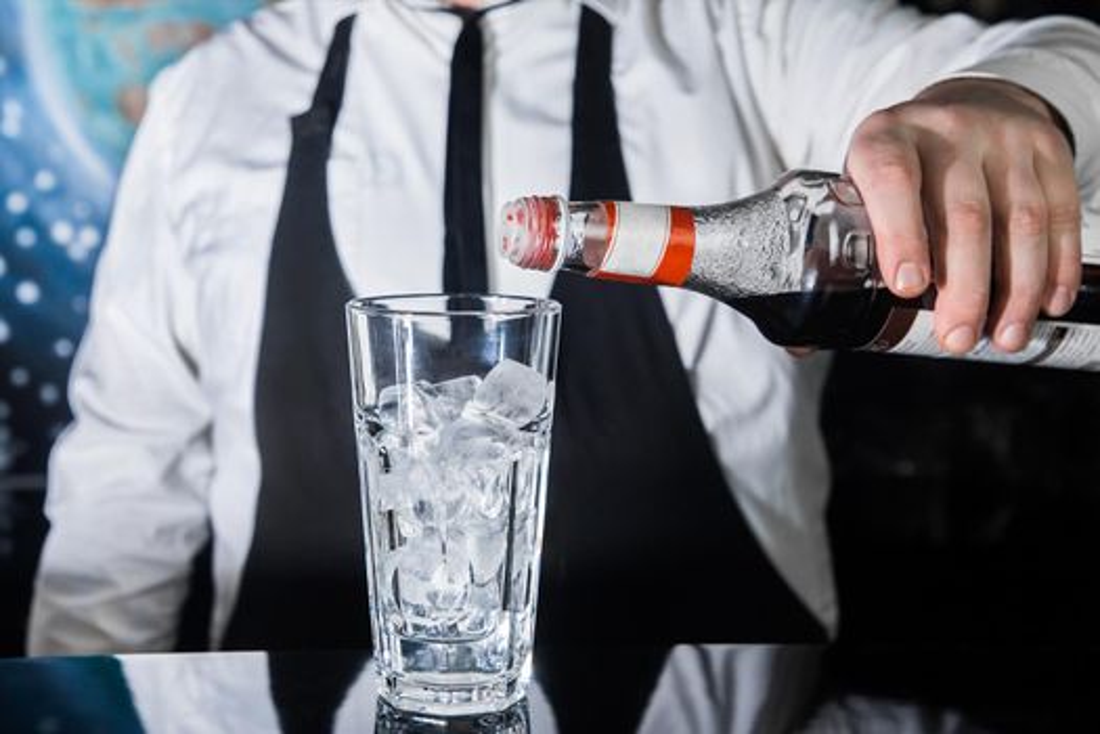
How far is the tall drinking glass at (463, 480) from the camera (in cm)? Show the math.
Edges: (450, 295), (450, 717)
Actual size ≈ 19.9 cm
Size in the image = 717 - 295 = 422 px
Focal length ≈ 1380 px
Depth = focal length · actual size / size in the image = 1380 · 19.9 / 422 = 65.1 cm
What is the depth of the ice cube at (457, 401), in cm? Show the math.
Edges: (433, 385), (478, 385)
Actual size ≈ 2.1 cm
Size in the image = 478 - 433 = 45 px
Depth = focal length · actual size / size in the image = 1380 · 2.1 / 45 = 64.4 cm
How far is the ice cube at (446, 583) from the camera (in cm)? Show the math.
Edges: (454, 545), (446, 621)
Actual size ≈ 3.6 cm
Size in the image = √((454 - 446)² + (621 - 545)²) = 76 px
Depth = focal length · actual size / size in the image = 1380 · 3.6 / 76 = 65.4 cm
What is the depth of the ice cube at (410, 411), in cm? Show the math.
Edges: (414, 381), (414, 451)
Actual size ≈ 3.3 cm
Size in the image = 451 - 381 = 70 px
Depth = focal length · actual size / size in the image = 1380 · 3.3 / 70 = 65.1 cm
